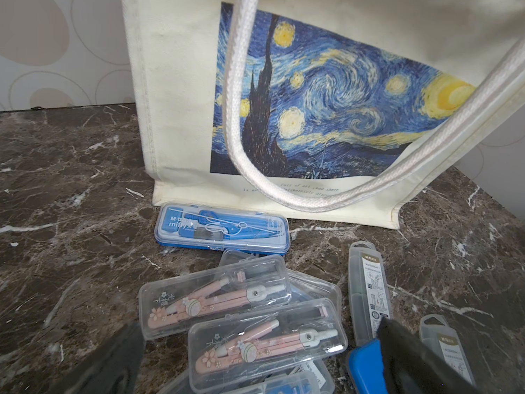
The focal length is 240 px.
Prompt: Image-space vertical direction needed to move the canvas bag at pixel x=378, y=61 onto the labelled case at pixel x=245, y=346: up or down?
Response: down

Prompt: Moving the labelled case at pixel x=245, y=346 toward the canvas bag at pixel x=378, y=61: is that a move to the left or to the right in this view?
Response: right

